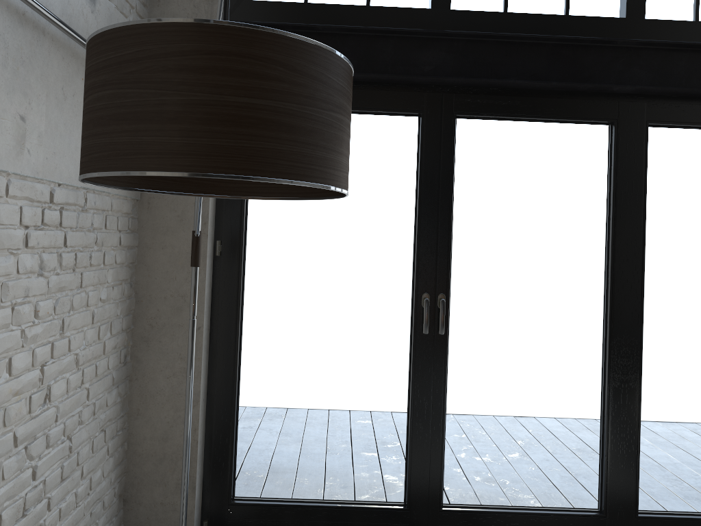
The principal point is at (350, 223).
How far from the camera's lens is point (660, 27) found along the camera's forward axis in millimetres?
3154

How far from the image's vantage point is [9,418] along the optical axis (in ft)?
6.05

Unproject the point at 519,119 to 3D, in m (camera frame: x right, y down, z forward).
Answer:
(0.88, -0.54, 3.16)

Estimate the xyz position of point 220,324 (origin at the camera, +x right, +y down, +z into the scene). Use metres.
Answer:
(-0.66, 0.51, 3.08)

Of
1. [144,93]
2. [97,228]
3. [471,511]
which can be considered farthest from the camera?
[471,511]

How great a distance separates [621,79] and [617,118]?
20 cm

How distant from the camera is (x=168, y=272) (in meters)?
2.95

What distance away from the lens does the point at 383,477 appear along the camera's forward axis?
405cm

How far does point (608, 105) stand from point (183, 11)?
2.22 metres

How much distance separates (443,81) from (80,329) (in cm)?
203

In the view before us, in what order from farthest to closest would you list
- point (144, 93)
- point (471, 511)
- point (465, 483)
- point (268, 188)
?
1. point (465, 483)
2. point (471, 511)
3. point (268, 188)
4. point (144, 93)

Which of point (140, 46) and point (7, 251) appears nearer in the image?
point (140, 46)

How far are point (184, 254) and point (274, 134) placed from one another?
203cm

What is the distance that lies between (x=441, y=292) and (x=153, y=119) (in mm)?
2283

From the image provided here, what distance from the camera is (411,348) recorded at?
311cm

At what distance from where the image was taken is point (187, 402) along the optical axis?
102 inches

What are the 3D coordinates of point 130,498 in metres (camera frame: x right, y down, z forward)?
(-1.06, 1.32, 2.92)

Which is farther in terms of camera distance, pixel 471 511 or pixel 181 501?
pixel 471 511

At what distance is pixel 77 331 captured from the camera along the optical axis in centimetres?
231

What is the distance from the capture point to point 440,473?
3.09 metres

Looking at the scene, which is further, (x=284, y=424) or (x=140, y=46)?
(x=284, y=424)

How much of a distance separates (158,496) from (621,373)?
7.84 ft

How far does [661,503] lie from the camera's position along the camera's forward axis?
3810 millimetres
